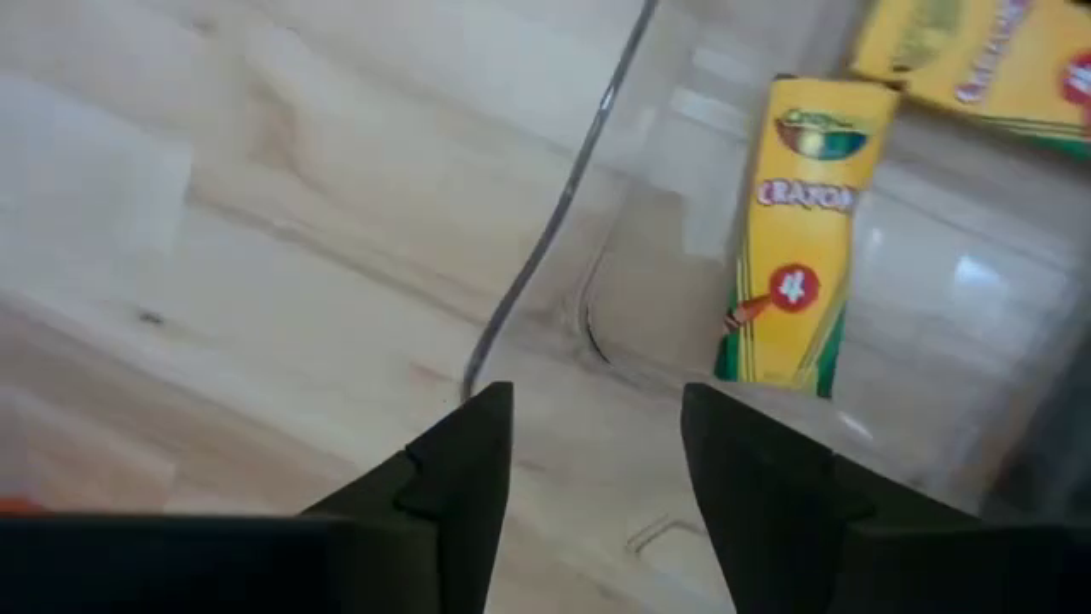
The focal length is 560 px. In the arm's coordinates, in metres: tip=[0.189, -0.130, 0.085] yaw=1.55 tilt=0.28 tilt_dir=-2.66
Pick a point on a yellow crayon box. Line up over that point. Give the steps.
Yellow crayon box: pixel (827, 116)
Going straight down, the gripper lands at: (613, 329)
Error right in the image: about 0.067 m
Error up in the image: about 0.072 m
Image right, in the arm's axes = (cos(yaw), sin(yaw)) = (cos(1.55), sin(1.55)) = (0.021, 1.000)
Image up, in the arm's axes = (-sin(yaw), cos(yaw)) = (-1.000, 0.021)
Move = error right * image right + error up * image up = 0.067 * (0.021, 1.000) + 0.072 * (-1.000, 0.021) = (-0.071, 0.069) m
Target = tip + move = (0.189, -0.130) + (-0.071, 0.069) = (0.118, -0.061) m
Distance to move = sqrt((-0.071)^2 + 0.069^2) = 0.099 m
Already lined up (within 0.02 m)? 0.099 >= 0.02, so no
